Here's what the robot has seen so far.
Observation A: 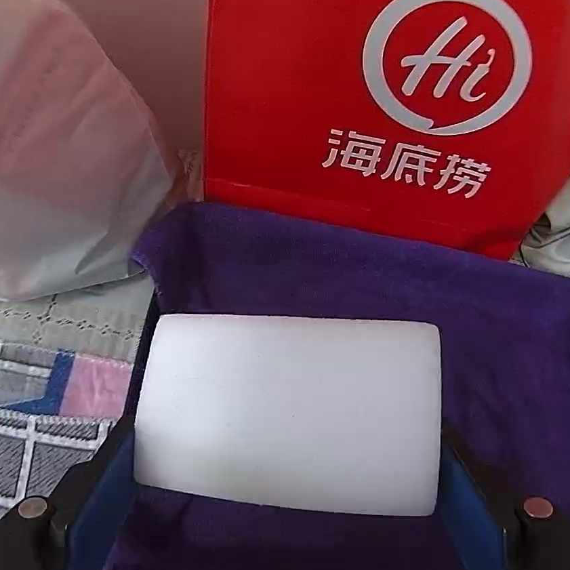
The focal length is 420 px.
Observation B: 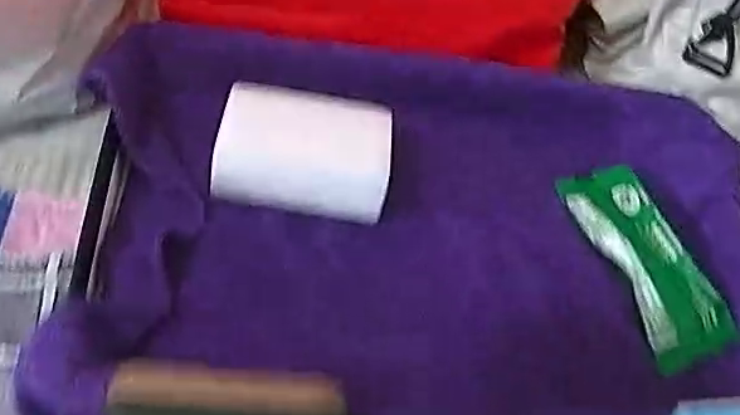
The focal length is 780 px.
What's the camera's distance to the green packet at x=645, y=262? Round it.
About 15 inches from the camera.

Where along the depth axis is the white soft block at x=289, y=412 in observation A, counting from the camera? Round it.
It's roughly 4 inches from the lens.

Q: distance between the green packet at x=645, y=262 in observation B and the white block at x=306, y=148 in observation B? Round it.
It's about 7 inches.

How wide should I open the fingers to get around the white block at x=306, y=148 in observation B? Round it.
I'd estimate 3 inches.

